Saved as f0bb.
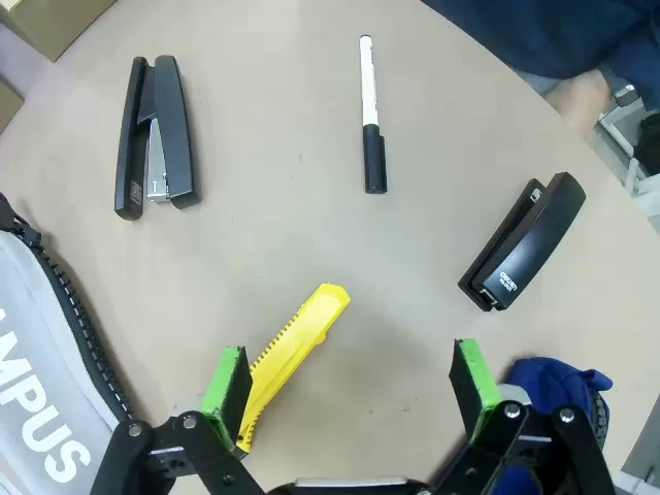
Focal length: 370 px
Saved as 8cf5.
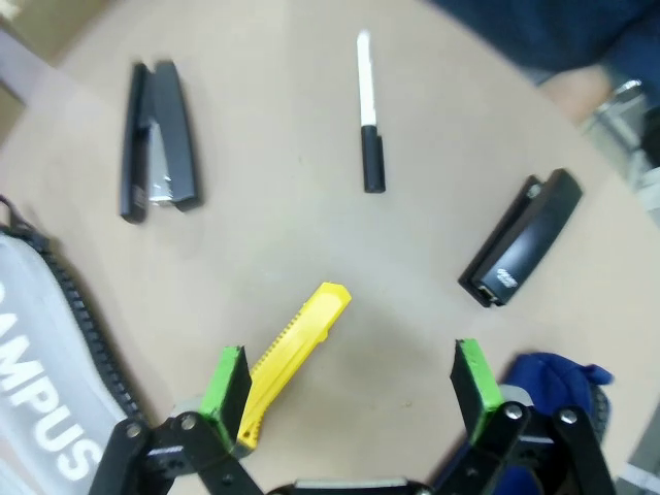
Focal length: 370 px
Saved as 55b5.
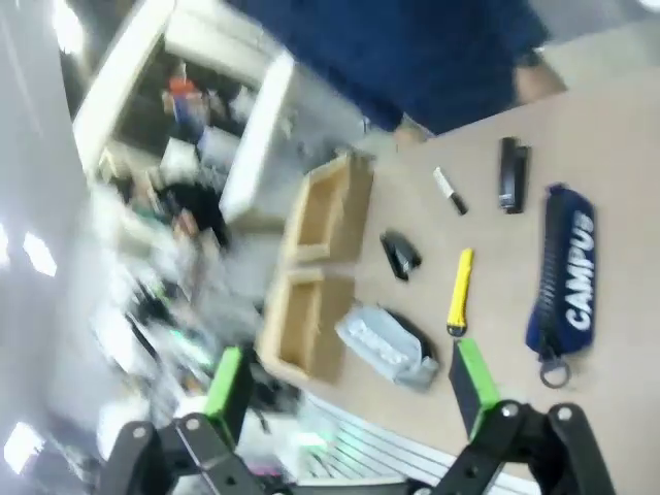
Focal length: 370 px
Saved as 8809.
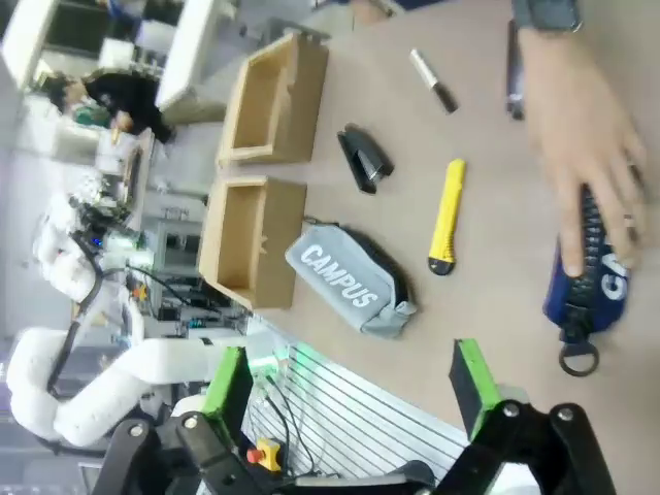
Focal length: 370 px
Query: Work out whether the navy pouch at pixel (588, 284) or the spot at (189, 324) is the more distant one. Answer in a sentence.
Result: The spot at (189, 324) is further.
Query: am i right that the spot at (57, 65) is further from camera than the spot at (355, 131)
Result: Yep
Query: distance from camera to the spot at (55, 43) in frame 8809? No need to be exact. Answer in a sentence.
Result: Its depth is about 3866 millimeters.
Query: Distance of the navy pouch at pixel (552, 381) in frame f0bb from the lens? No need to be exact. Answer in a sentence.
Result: It's roughly 228 millimeters from the lens.
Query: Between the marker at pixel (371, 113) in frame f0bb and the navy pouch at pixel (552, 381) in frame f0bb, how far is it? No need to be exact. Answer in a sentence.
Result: It's about 244 millimeters.
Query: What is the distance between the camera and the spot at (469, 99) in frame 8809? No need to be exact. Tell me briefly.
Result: About 437 millimeters from the camera.
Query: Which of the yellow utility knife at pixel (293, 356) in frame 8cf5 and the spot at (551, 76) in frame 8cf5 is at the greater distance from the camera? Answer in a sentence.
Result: That's the spot at (551, 76) in frame 8cf5.
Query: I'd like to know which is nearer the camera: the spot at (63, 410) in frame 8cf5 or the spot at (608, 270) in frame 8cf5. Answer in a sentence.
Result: It looks like the spot at (63, 410) in frame 8cf5 is nearer.
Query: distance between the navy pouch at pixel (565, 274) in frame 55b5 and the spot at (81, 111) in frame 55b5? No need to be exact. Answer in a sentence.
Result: They're about 6531 millimeters apart.
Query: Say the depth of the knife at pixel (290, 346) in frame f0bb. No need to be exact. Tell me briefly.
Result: Estimated at 234 millimeters.
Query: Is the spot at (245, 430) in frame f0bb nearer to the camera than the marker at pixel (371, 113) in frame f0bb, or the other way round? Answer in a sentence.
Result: The spot at (245, 430) in frame f0bb is closest.
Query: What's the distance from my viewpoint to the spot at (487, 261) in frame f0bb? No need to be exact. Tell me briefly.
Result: Looks like 251 millimeters.
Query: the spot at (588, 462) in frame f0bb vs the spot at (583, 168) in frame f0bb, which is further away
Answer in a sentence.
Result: The spot at (583, 168) in frame f0bb lies farther out.
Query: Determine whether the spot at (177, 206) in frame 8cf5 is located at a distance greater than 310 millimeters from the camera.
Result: Nope
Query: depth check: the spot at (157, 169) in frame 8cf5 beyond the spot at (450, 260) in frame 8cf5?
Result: Nope
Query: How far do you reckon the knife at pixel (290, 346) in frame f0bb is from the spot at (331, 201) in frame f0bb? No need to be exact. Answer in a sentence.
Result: My estimate is 103 millimeters.
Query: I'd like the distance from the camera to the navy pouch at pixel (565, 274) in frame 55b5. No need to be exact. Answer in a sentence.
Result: The depth is 385 millimeters.
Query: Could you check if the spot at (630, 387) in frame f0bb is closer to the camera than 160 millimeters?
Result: Nope
